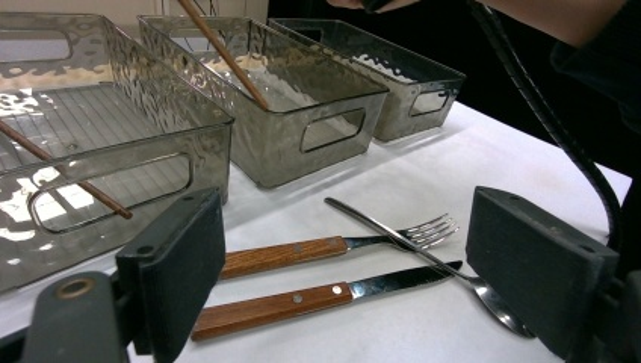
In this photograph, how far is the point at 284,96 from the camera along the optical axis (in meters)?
0.46

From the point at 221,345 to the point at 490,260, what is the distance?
150mm

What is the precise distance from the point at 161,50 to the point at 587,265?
1.293 feet

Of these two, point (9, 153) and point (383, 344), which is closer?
point (383, 344)

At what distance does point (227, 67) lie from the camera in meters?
0.49

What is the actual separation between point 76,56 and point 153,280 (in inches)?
16.00

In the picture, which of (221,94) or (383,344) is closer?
(383,344)

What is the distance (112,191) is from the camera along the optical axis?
0.817ft

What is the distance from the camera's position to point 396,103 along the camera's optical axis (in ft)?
1.22

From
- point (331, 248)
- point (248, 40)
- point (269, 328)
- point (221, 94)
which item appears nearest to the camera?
point (269, 328)

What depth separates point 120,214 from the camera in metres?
0.19

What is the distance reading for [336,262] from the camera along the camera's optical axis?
0.24 m

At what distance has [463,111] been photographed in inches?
21.88

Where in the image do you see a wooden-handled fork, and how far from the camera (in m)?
(333, 245), 0.238 m

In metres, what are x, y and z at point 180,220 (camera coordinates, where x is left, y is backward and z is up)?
(0.032, -0.075, -0.009)

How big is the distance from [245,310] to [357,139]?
21.5cm

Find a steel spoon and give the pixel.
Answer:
[496,306]

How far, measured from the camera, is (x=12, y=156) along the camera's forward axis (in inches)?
10.26

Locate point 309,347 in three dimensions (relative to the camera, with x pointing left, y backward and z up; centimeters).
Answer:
(0.6, -18.7, -9.5)

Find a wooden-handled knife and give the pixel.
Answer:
(316, 295)
